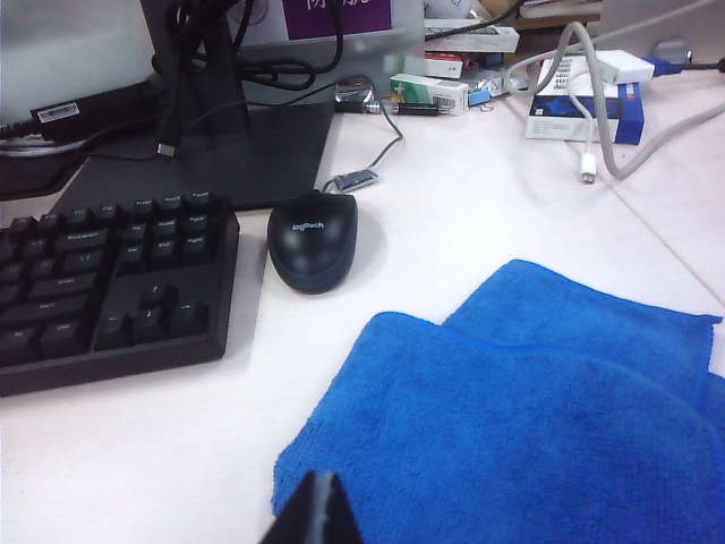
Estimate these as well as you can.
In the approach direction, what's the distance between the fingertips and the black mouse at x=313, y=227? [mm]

240 millimeters

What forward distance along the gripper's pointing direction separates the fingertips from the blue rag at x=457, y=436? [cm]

9.2 centimeters

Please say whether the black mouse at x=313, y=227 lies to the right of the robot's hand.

no

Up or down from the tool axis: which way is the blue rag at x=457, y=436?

down

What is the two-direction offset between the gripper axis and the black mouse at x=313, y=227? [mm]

left by 31 millimeters and down by 56 millimeters

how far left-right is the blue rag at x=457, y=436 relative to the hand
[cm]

right by 4.4 centimeters

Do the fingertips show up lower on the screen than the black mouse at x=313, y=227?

yes

